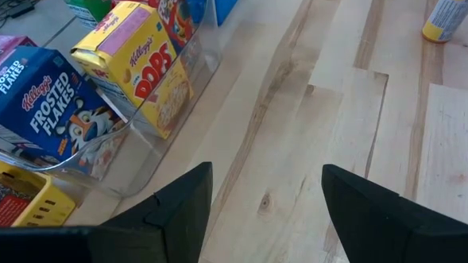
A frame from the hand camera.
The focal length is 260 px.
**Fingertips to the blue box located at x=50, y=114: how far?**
8.0 in

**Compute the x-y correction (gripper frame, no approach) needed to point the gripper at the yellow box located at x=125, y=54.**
4.2 in left and 1.6 in up

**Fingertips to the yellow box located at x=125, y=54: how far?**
6.5 in

